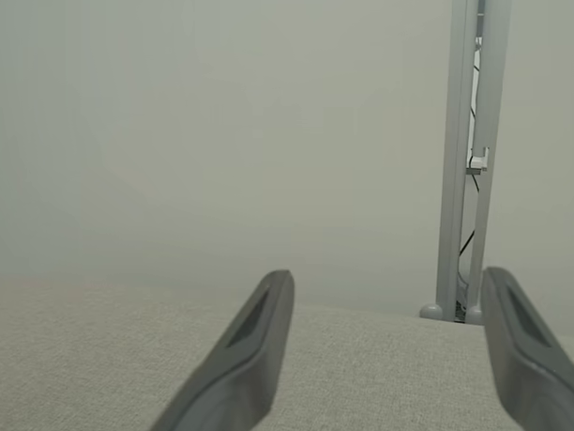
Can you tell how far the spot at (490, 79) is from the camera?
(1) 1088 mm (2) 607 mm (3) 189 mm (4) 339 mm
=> (2) 607 mm
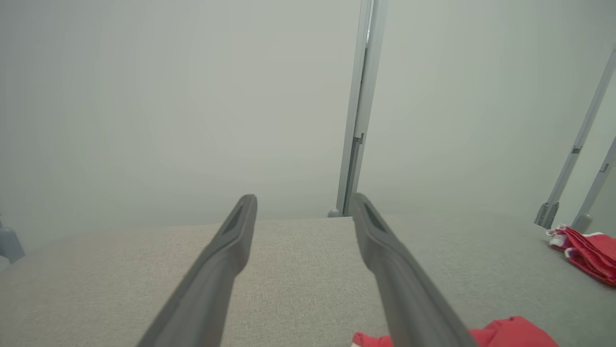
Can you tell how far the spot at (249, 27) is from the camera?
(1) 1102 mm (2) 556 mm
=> (2) 556 mm
